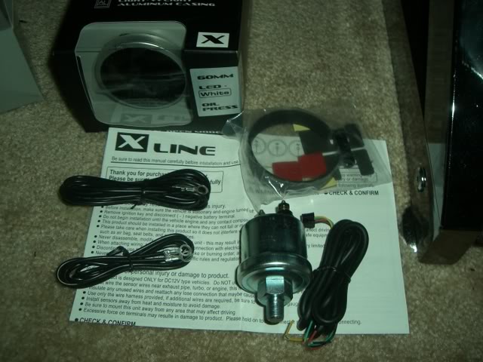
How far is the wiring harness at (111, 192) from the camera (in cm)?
36.9
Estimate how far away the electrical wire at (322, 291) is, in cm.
33.7
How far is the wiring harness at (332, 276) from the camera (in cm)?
33.7
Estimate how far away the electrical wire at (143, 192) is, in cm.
36.9
